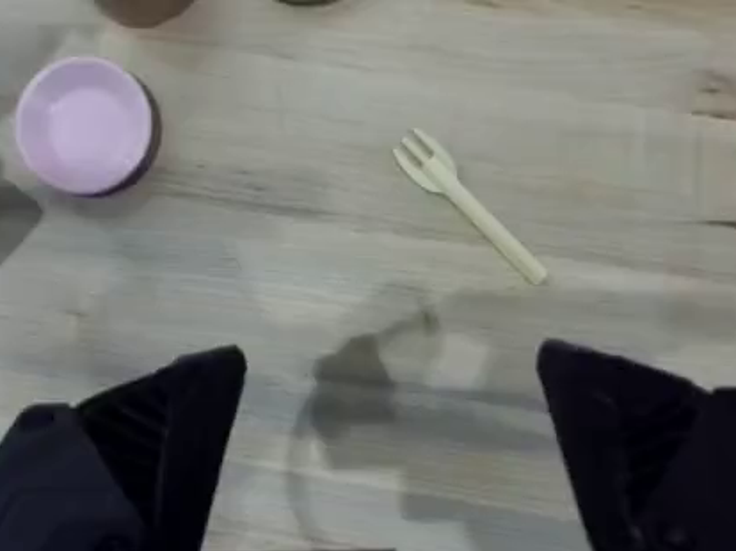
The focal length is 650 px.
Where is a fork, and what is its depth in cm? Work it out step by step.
Position in the image: (424, 159)
Edges: (403, 139), (543, 279)
Apparent size = sqrt((543 - 403)^2 + (279 - 139)^2) = 198 px
Real size: about 11.2 cm
Distance = focal length * real size / apparent size = 650 * 11.2 / 198 = 36.8 cm
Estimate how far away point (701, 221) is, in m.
0.365
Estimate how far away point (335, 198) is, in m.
0.373
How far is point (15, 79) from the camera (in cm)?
38.3
